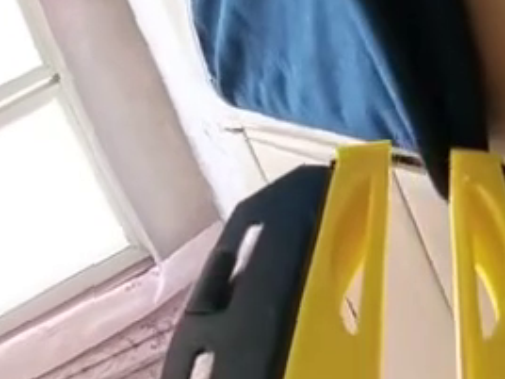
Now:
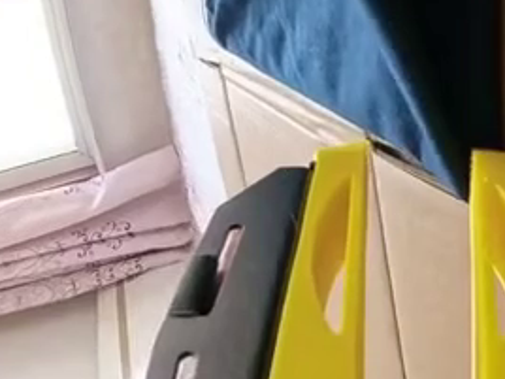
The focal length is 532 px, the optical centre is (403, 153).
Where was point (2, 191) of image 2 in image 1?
[67, 300]
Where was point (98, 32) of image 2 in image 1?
[125, 129]
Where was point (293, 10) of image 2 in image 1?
[284, 49]
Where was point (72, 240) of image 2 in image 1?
[143, 333]
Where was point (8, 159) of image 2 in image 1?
[65, 269]
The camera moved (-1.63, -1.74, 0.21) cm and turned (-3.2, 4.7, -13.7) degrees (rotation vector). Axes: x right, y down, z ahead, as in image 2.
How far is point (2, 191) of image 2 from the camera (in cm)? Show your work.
Same point in image 1: (67, 300)
Lens distortion: too large to triangulate
Depth by eye ~ 264.1 cm
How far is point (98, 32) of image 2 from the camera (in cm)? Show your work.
Same point in image 1: (125, 129)
Lens distortion: too large to triangulate
Depth by eye ~ 252.7 cm
